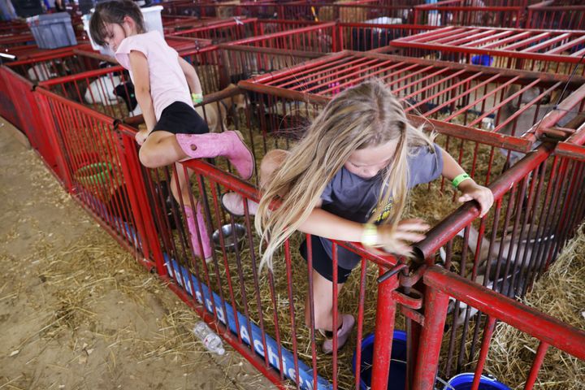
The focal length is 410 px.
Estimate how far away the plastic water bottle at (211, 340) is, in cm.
264.3
